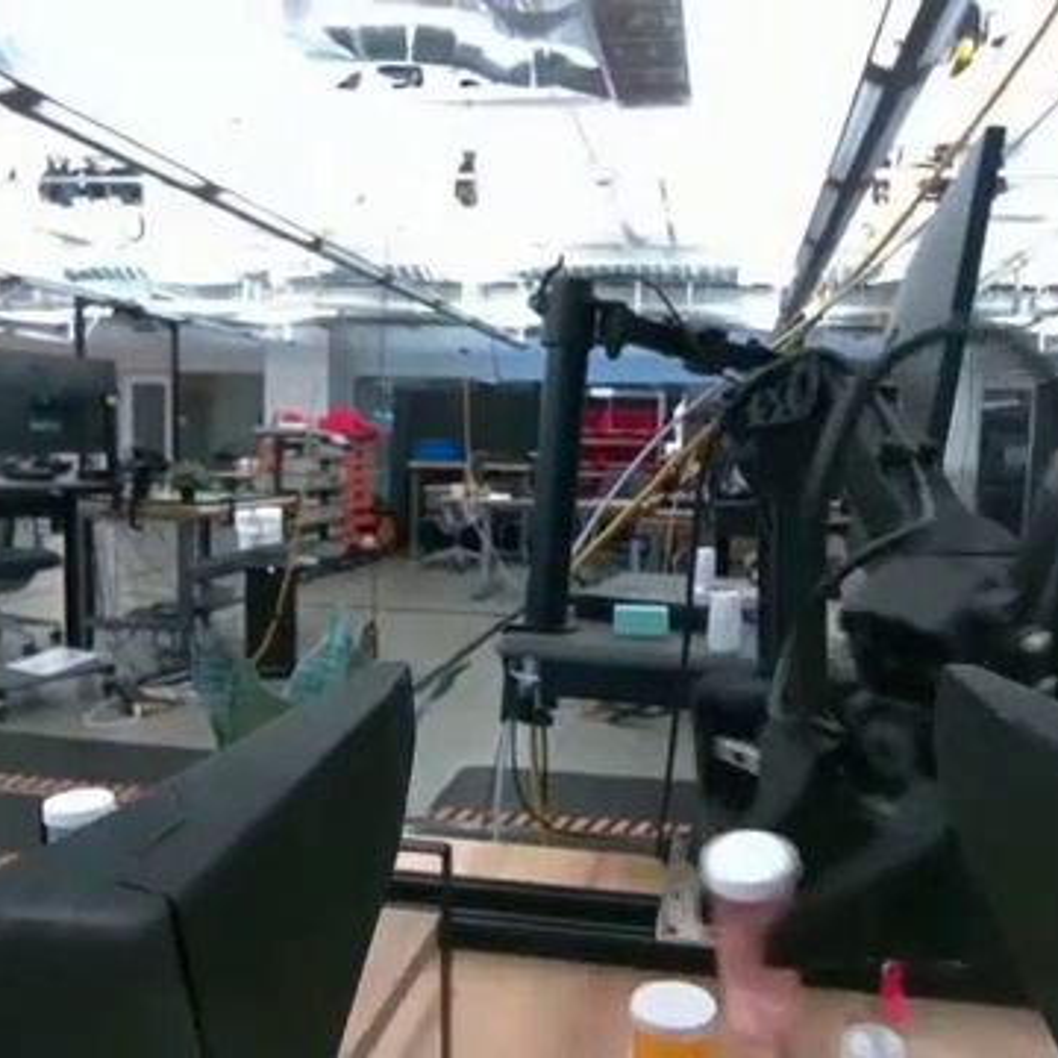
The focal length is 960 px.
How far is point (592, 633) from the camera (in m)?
1.055
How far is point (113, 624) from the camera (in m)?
3.974
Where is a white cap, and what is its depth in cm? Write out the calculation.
Position in the image: (750, 856)
Edge pixels: (700, 865), (797, 865)
Size in the image = 797 - 700 = 97 px
Physical size ≈ 2.9 cm
Distance from the camera = focal length · physical size / size in the image = 960 · 2.9 / 97 = 28.7 cm
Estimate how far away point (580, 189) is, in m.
4.863
